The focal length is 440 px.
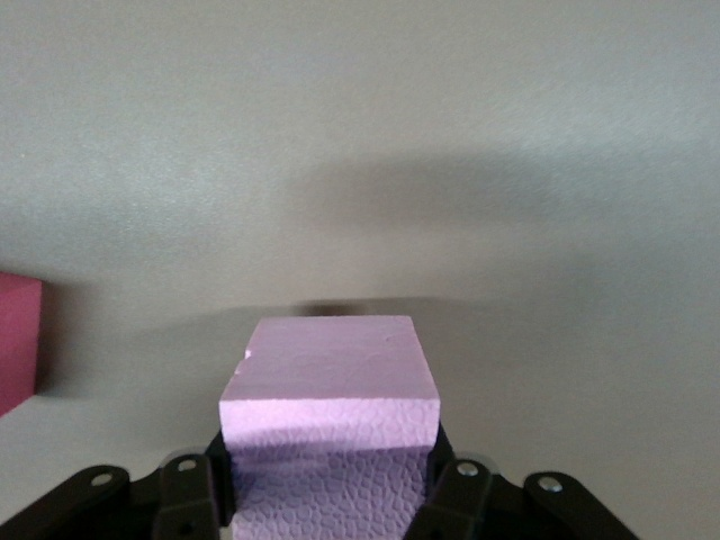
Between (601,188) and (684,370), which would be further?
(684,370)

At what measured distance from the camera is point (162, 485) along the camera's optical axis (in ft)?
0.34

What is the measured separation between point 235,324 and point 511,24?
0.18 meters

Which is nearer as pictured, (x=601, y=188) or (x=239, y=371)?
(x=239, y=371)

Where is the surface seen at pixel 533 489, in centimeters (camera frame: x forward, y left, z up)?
(10.4, -4.1, -5.2)

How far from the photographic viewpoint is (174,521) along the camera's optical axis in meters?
0.09

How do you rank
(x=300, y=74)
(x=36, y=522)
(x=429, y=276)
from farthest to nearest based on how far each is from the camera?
(x=429, y=276), (x=300, y=74), (x=36, y=522)

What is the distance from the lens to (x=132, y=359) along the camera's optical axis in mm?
211

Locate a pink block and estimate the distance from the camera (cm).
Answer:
(329, 387), 12.5 cm

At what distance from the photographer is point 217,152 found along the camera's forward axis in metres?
0.19

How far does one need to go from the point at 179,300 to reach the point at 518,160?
17.1 centimetres

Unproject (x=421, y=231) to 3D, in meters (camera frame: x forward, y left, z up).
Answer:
(0.205, -0.027, 0.020)

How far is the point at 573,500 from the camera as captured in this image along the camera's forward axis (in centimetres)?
10.0

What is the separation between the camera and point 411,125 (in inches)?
7.67

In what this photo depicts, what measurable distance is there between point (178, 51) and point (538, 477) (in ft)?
0.67

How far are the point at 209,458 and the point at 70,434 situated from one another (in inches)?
5.79

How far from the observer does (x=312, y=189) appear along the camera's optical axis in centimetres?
19.8

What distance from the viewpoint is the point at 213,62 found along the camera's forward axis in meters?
0.18
